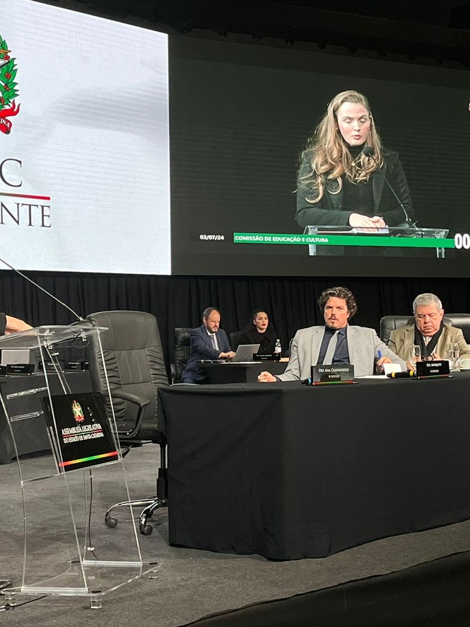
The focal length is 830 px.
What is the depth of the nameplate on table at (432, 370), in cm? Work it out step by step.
Opposite edges: (414, 370), (450, 368)
Physical size: about 14.8 cm
Size in the image = sqrt((450 - 414)^2 + (370 - 368)^2) = 36 px
Distance from the camera = focal length * physical size / size in the image = 830 * 14.8 / 36 = 341.2 cm
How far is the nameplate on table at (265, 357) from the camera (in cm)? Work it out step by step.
Opposite edges: (253, 357), (281, 357)
Physical size: about 21.5 cm
Size in the image = 281 - 253 = 28 px
Distance from the camera = focal length * physical size / size in the image = 830 * 21.5 / 28 = 637.3 cm
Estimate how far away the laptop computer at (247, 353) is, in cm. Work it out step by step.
Opposite edges: (232, 361), (259, 343)
Physical size: about 25.9 cm
Size in the image = sqrt((259 - 232)^2 + (361 - 343)^2) = 32 px
Distance from the camera = focal length * physical size / size in the image = 830 * 25.9 / 32 = 671.8 cm
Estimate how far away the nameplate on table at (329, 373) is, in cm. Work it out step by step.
Opposite edges: (310, 375), (354, 373)
Physical size: about 16.5 cm
Size in the image = sqrt((354 - 310)^2 + (375 - 373)^2) = 44 px
Distance from the camera = focal length * physical size / size in the image = 830 * 16.5 / 44 = 311.2 cm
